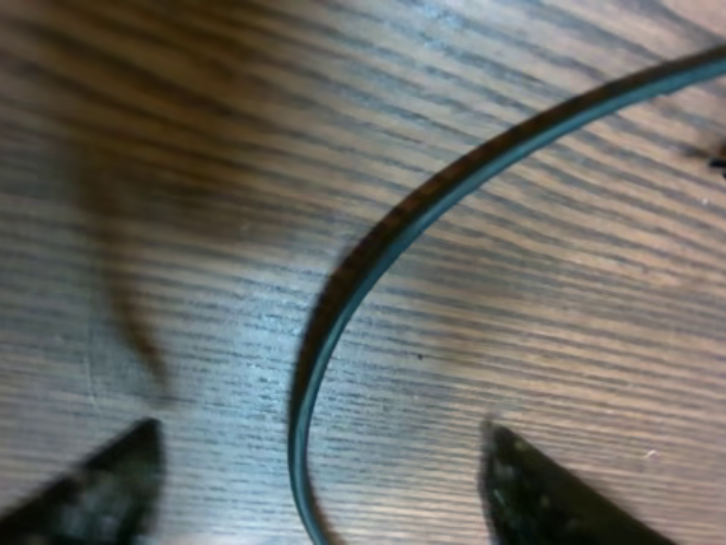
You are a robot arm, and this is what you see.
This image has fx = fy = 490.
**I'd like to know which is nearer the camera: the spot at pixel (667, 52) or the spot at pixel (481, 386).**
Out of the spot at pixel (667, 52) and the spot at pixel (481, 386), closest to the camera is the spot at pixel (667, 52).

**I'd like to know which is nearer the camera: the spot at pixel (570, 445) or the spot at pixel (643, 297).**
Out of the spot at pixel (570, 445) and the spot at pixel (643, 297), closest to the camera is the spot at pixel (643, 297).

**I'd like to know which is nearer the camera: the spot at pixel (194, 271) or the spot at pixel (395, 438).**
Out of the spot at pixel (194, 271) and the spot at pixel (395, 438), closest to the camera is the spot at pixel (194, 271).

